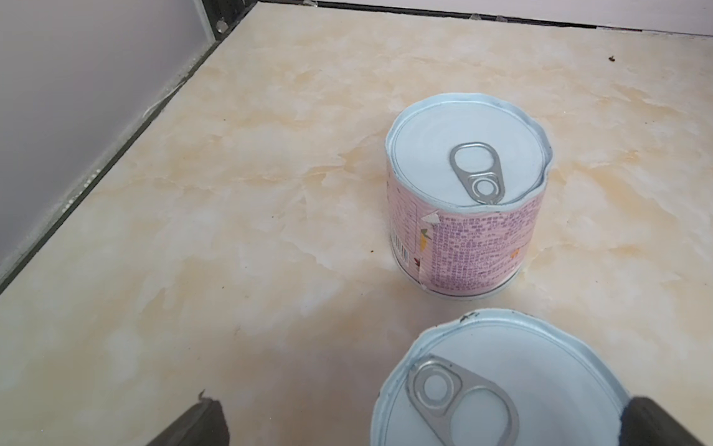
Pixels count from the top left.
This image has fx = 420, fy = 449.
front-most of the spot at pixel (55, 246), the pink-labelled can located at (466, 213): the pink-labelled can located at (466, 213)
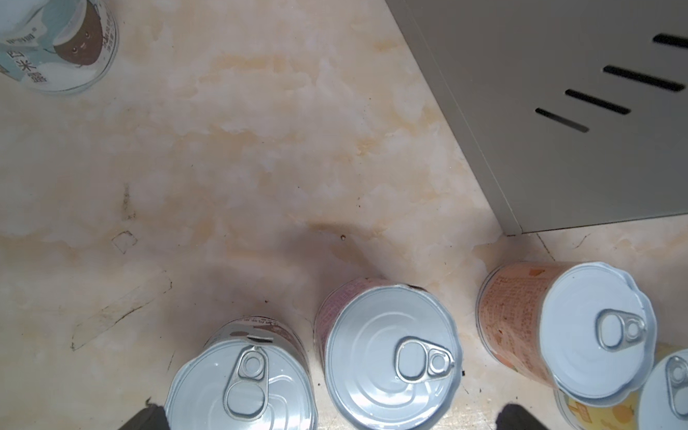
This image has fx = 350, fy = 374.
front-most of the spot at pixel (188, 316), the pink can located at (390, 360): the pink can located at (390, 360)
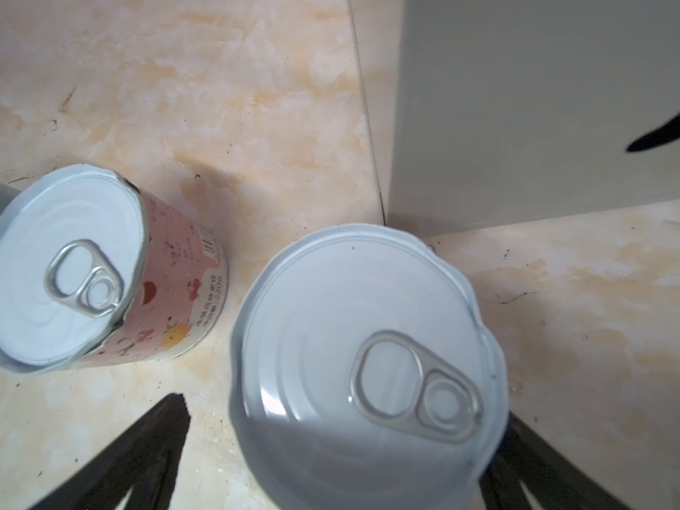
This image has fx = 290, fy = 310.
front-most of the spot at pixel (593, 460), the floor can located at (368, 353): the floor can located at (368, 353)
